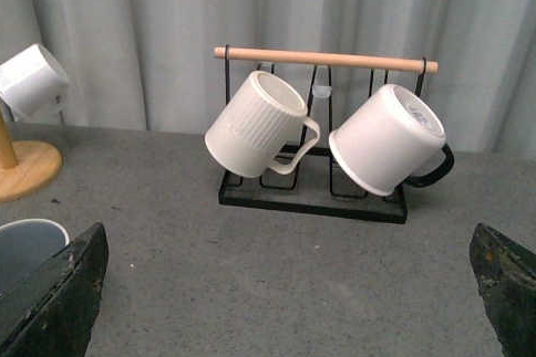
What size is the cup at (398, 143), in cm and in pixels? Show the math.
Physical size ~ 10.9 cm
Endpoints: (356, 182), (433, 112)
Size in the image = sqrt((433 - 356)**2 + (182 - 112)**2) = 104 px
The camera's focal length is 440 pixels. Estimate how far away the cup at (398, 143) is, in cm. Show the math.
Depth = focal length * physical size / size in the image = 440 * 10.9 / 104 = 46.1 cm
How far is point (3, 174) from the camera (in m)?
0.581
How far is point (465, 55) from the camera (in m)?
0.611
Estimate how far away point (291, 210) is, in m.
0.532
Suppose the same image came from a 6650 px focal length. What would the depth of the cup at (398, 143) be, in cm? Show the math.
Depth = focal length * physical size / size in the image = 6650 * 10.9 / 104 = 697.0 cm
